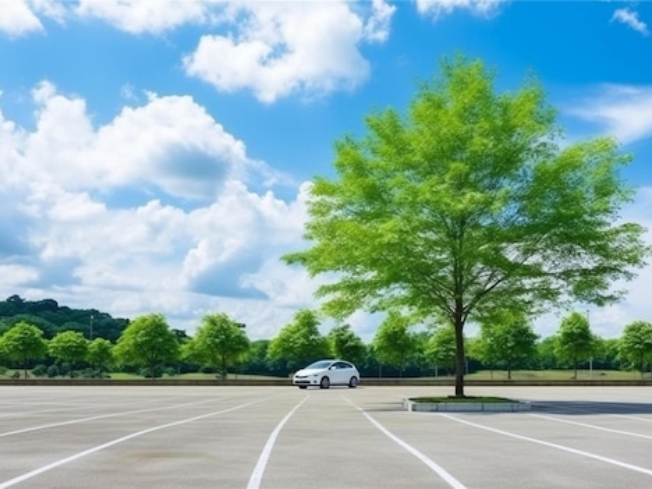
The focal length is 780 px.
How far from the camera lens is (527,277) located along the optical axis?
24.6 m

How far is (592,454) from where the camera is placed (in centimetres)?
1084

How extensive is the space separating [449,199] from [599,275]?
20.0 ft

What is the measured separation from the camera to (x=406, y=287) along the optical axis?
24254mm

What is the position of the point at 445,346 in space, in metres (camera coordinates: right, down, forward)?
(11.30, 9.64, 74.02)

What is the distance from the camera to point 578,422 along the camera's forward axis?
17.3 m

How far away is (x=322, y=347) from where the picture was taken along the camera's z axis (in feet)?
225

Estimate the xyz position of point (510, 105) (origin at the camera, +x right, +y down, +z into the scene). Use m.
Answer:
(5.74, -4.33, 24.29)

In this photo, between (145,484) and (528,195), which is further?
(528,195)

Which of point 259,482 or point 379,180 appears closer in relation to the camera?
point 259,482

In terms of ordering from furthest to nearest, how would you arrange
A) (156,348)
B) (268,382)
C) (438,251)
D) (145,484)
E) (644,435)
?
1. (156,348)
2. (268,382)
3. (438,251)
4. (644,435)
5. (145,484)

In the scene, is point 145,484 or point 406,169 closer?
point 145,484

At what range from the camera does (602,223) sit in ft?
79.2

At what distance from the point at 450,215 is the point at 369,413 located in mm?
6333

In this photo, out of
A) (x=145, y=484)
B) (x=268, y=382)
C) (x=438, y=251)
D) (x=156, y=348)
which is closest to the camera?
(x=145, y=484)

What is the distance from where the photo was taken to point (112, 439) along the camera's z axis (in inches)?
505

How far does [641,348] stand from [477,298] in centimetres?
5915

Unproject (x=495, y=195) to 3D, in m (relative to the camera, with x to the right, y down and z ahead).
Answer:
(5.02, -1.45, 23.15)

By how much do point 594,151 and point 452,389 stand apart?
2420 centimetres

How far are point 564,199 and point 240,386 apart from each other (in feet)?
106

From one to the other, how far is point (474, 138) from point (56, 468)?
16.8 metres

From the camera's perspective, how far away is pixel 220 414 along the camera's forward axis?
20.1 meters

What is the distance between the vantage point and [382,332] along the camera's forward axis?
69.4 m
